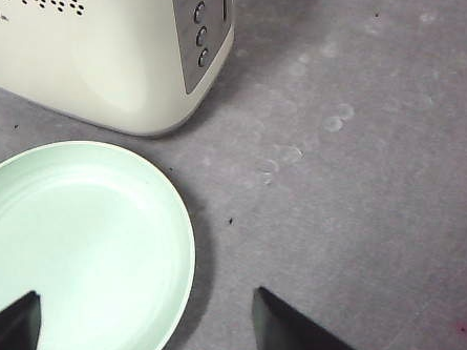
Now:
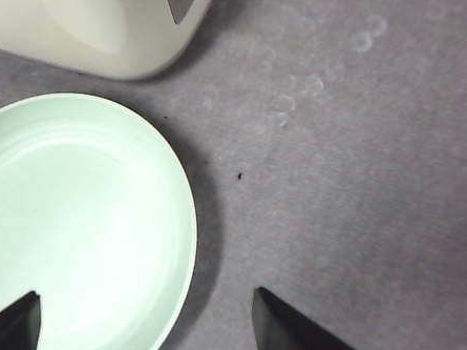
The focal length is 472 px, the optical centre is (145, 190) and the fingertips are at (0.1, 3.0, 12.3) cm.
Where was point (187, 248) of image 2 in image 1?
[186, 273]
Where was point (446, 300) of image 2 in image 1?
[397, 331]
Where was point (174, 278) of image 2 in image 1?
[172, 298]
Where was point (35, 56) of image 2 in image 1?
[62, 109]
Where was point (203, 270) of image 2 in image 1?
[196, 297]
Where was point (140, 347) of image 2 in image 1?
out of view
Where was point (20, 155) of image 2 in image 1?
[43, 189]
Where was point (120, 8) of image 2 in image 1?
[146, 76]
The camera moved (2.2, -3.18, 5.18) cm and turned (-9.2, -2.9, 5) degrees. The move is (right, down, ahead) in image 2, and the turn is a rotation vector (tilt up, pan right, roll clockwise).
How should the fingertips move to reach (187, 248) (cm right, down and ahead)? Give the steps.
Same point in image 1: (186, 273)
Lens distortion: small
Without the rotation = (186, 273) rotated by (9.2, 2.9, -5) degrees = (213, 192)
Parallax in y = 192 - 248 = -56 px
Pixels from centre = 192 - 190 = 2 px
Depth = (focal length × move down - pixels from centre × move ahead) / parallax = (472 × (-3.18) - 2 × 5.18) / (-56) = (-1500.96 - 10.36) / (-56) = -1511.32 / (-56) = 27.0 cm
Right of the camera = (x - centre x) × depth / focal length = (187 - 145) × 27.0 / 472 = 2.4 cm
Down from the camera = (y - centre y) × depth / focal length = (248 - 190) × 27.0 / 472 = 3.3 cm
From the fingertips = (right, down, depth) - fingertips = (2.4, 3.3, 27.0) - (0.1, 3.0, 12.3) = (2.3, 0.3, 14.7) cm
Between the fingers? no
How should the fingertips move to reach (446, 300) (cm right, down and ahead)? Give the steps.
Same point in image 1: (397, 331)
Lens distortion: small
Without the rotation = (397, 331) rotated by (9.2, 2.9, -5) degrees = (428, 231)
Parallax in y = 231 - 300 = -69 px
Pixels from centre = 231 - 190 = 41 px
Depth = (focal length × move down - pixels from centre × move ahead) / parallax = (472 × (-3.18) - 41 × 5.18) / (-69) = (-1500.96 - 212.38) / (-69) = -1713.34 / (-69) = 24.8 cm
Right of the camera = (x - centre x) × depth / focal length = (446 - 145) × 24.8 / 472 = 15.8 cm
Down from the camera = (y - centre y) × depth / focal length = (300 - 190) × 24.8 / 472 = 5.8 cm
From the fingertips = (right, down, depth) - fingertips = (15.8, 5.8, 24.8) - (0.1, 3.0, 12.3) = (15.7, 2.8, 12.5) cm
Between the fingers? no
